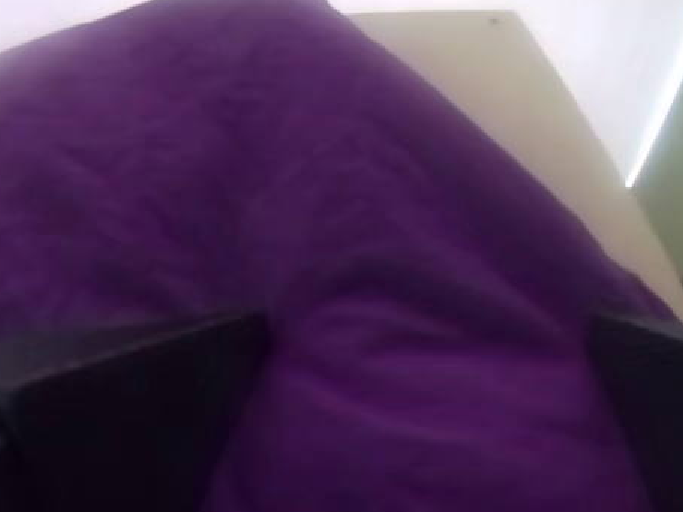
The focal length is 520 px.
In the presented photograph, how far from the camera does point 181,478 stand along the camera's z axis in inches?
3.23

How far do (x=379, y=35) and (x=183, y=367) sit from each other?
0.272 m

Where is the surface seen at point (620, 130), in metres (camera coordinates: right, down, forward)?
(0.374, -0.165, 0.606)

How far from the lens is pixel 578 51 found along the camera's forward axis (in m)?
0.496

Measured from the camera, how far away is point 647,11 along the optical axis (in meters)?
0.448

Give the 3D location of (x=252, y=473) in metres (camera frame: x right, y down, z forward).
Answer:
(-0.021, 0.048, 0.106)

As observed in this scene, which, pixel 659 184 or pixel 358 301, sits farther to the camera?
pixel 659 184

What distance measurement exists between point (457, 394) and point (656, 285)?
12.1 centimetres

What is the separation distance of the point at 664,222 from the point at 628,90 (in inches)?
14.34

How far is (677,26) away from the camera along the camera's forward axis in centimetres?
46.1

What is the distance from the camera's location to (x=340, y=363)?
0.422 ft

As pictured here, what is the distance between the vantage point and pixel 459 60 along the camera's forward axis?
0.282 m

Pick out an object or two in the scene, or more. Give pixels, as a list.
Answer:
- shirt (312, 181)

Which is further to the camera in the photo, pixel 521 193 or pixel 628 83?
pixel 628 83

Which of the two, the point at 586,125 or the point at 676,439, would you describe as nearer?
the point at 676,439

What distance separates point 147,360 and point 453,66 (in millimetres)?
258

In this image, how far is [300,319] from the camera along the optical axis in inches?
5.33

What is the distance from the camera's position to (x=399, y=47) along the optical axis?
0.292m
